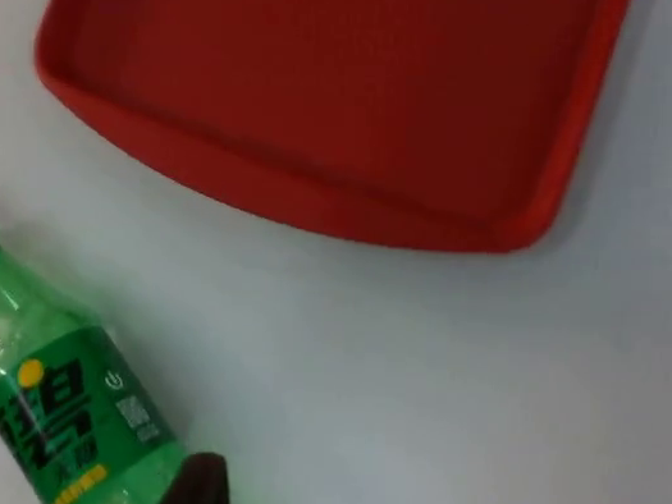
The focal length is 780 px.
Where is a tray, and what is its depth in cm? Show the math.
Position in the image: (339, 92)
Endpoints: (68, 108), (593, 108)
Size in the image = 593 - 68 = 525 px
Actual size ≈ 23.8 cm
Depth = focal length · actual size / size in the image = 780 · 23.8 / 525 = 35.4 cm
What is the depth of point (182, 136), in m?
0.369
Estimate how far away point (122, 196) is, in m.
0.382
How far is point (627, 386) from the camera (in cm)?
33.3
